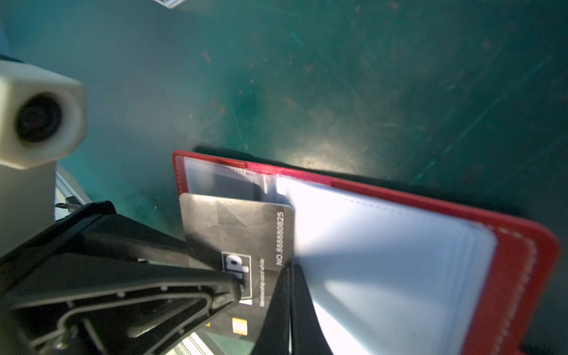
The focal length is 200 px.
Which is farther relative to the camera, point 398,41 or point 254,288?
point 254,288

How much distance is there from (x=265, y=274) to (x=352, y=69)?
0.090 meters

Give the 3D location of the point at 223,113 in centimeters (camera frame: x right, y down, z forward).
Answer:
(-3.2, -2.9, 10.6)

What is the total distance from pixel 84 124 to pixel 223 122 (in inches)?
2.44

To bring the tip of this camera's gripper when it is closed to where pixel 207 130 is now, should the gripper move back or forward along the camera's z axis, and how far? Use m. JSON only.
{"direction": "forward", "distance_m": 0.021}

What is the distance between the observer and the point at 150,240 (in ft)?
0.376

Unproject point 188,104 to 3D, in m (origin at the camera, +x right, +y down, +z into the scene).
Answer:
(-0.057, -0.038, 0.119)

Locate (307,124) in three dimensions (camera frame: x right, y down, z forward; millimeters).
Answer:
(10, -18, 82)

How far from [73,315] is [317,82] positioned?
13.0cm

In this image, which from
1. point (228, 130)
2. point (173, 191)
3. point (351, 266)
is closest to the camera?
point (351, 266)

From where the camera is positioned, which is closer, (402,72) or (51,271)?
(402,72)

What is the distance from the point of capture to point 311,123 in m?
0.082

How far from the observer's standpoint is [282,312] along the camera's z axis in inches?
2.89

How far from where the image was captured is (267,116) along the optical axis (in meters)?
0.092

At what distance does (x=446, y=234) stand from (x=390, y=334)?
4.6 cm

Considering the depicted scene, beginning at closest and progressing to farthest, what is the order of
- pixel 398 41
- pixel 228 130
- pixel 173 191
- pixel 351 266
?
pixel 398 41, pixel 351 266, pixel 228 130, pixel 173 191

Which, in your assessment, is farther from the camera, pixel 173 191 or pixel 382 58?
pixel 173 191

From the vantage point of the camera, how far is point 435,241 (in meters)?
0.064

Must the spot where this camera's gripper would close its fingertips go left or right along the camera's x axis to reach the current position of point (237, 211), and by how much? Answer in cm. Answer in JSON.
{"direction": "left", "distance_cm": 2.2}

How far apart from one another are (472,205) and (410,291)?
0.112ft

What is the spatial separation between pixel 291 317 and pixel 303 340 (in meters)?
0.015

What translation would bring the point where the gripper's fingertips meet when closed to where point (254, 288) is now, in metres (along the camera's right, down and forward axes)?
(-0.015, 0.004, 0.004)

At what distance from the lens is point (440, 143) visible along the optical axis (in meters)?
0.061

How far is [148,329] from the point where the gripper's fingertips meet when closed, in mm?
70

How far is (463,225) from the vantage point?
0.201 feet

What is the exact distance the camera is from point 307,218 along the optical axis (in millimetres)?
86

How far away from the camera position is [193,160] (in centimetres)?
11.5
